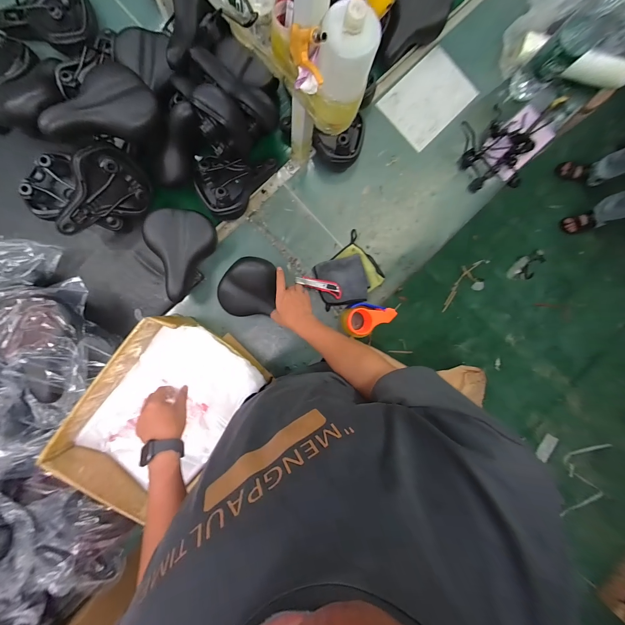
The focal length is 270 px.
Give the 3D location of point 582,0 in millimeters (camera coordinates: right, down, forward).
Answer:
(776, -897, 790)

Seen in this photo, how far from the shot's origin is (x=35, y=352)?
24.37 inches

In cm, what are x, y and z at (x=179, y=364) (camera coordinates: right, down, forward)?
(-36.3, 14.2, 74.8)

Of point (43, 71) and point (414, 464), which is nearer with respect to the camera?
point (414, 464)

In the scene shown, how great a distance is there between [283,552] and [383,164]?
39.15 inches

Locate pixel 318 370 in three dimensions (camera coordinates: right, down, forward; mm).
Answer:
(14, 139, 659)

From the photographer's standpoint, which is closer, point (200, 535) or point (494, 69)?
point (200, 535)

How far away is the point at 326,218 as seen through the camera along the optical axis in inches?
36.53

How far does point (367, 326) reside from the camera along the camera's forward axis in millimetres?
864

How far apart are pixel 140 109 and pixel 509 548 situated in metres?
0.963

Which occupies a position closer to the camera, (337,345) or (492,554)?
(492,554)

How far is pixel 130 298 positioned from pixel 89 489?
19.00 inches

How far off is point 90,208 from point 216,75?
465 mm

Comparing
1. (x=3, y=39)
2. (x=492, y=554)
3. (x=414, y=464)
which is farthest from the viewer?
(x=3, y=39)

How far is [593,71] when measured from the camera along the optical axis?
0.942m

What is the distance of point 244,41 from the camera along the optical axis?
1.776ft

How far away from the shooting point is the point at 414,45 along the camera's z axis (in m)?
0.887

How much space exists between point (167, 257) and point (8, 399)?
476 millimetres

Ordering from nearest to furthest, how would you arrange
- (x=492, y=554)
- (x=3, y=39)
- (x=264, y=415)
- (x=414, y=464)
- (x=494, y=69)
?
(x=492, y=554), (x=414, y=464), (x=264, y=415), (x=3, y=39), (x=494, y=69)

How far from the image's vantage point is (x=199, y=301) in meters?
0.840

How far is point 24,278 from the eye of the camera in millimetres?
727

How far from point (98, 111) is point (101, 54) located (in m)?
0.301

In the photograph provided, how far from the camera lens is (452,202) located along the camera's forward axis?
90.8cm
